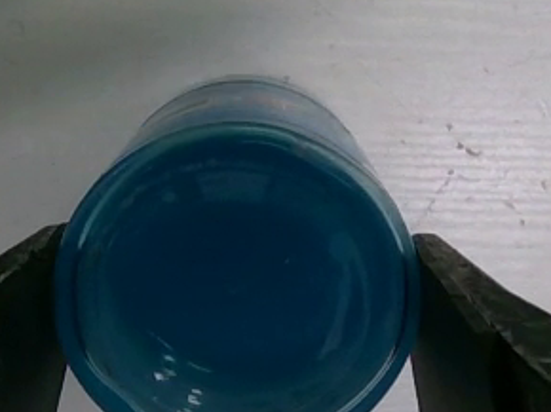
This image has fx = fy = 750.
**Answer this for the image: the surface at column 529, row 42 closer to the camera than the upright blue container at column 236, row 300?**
nope

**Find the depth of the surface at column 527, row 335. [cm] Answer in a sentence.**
The surface at column 527, row 335 lies at roughly 9.2 cm from the camera.

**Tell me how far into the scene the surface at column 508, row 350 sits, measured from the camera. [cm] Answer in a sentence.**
The surface at column 508, row 350 is at a depth of 8.8 cm.

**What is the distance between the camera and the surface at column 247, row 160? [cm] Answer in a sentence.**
From the viewpoint of this photo, the surface at column 247, row 160 is 11.9 cm away.

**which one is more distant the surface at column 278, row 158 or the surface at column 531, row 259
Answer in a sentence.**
Of the surface at column 278, row 158 and the surface at column 531, row 259, the one with the larger depth is the surface at column 531, row 259.

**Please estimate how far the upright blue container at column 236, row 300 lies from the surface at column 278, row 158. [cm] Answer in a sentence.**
From the upright blue container at column 236, row 300 to the surface at column 278, row 158 it is 2.6 cm.

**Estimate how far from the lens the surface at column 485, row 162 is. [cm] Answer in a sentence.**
Looking through the camera, the surface at column 485, row 162 is about 19.9 cm away.

